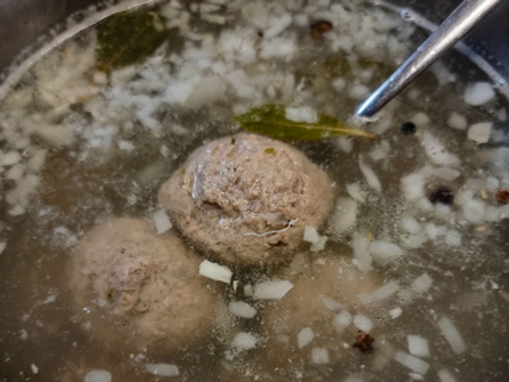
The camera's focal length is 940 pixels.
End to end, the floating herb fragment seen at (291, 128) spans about 5.0 cm.
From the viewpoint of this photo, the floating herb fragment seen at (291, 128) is 32.4 cm away.
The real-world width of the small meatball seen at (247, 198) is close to 5.5 cm.
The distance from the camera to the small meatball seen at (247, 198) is 29.3 cm.
